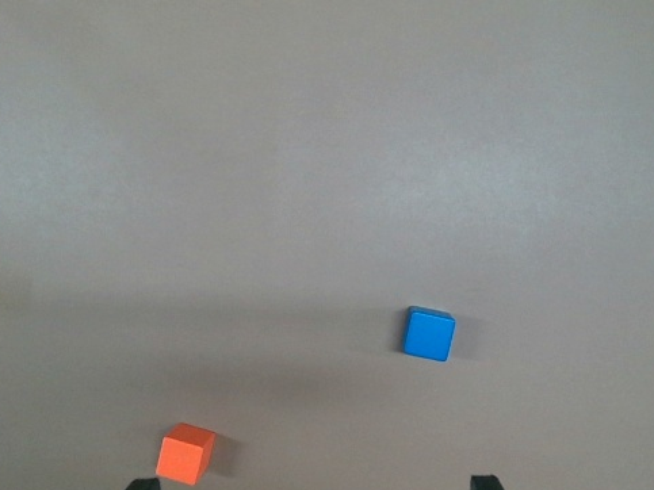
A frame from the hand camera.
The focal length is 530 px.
Right or left: which way to slide the gripper toward the blue cube seen at column 429, row 333?
Answer:
Right.
If we only count the gripper's forward direction, how far is the blue cube seen at column 429, row 333 from the fingertips in cm? No need to be exact. Don't use digits.
Answer:
Forty-two centimetres.
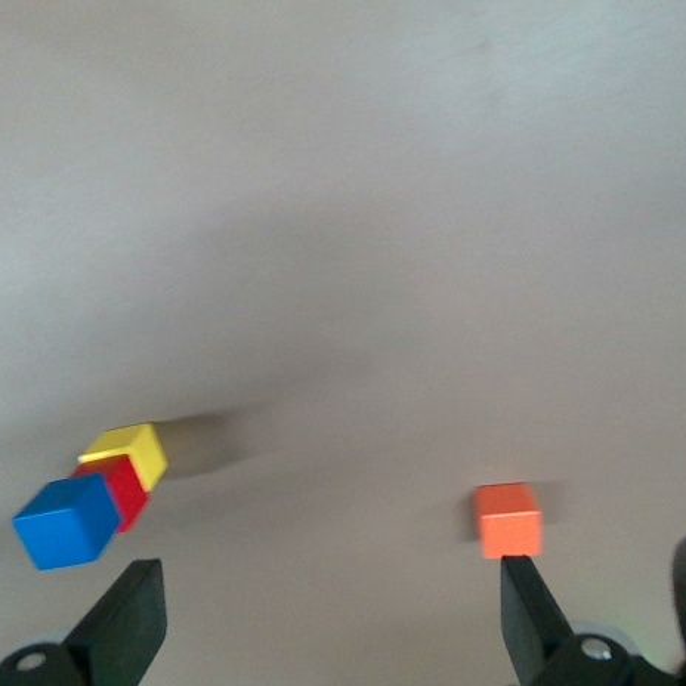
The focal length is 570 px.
Right or left: which way to slide the gripper toward the red block seen at column 123, row 488?
Answer:
Left.
If we only count the gripper's forward direction, how far is the red block seen at column 123, row 488 from the fingertips in cm? No need to be exact. Don't use digits.
Answer:
Thirty-one centimetres.
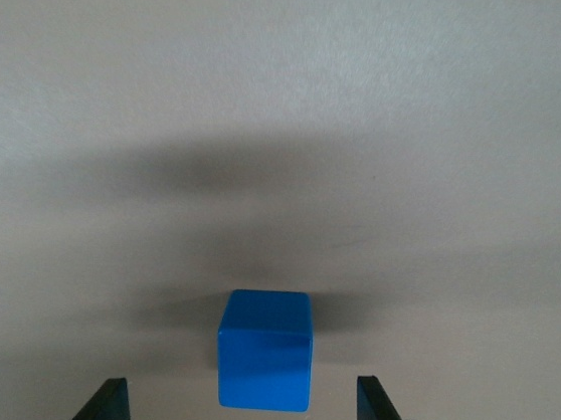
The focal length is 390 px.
If we only count the gripper's forward direction, how far is the blue block seen at column 265, row 348 from the fingertips in cm? No need to be exact. Don't use digits.
Answer:
Four centimetres.
